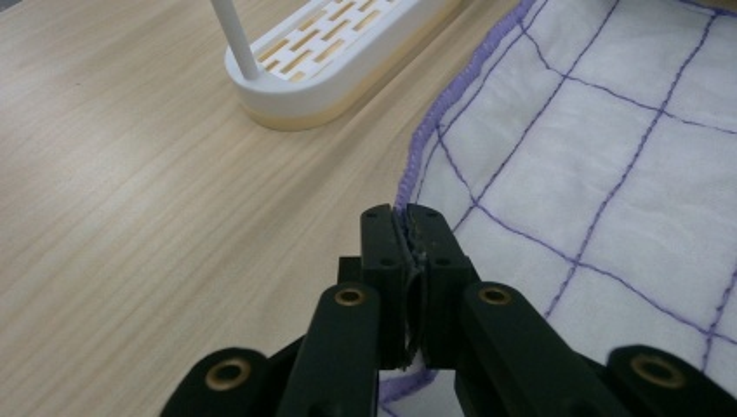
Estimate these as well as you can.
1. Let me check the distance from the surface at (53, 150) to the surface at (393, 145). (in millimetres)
179 mm
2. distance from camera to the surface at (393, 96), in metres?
0.193 m
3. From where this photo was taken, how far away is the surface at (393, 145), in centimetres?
17.6 cm
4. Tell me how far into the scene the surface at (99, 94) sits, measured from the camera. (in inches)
8.6 in
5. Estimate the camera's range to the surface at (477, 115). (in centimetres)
18.0 cm
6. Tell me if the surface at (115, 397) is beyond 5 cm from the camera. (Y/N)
Y
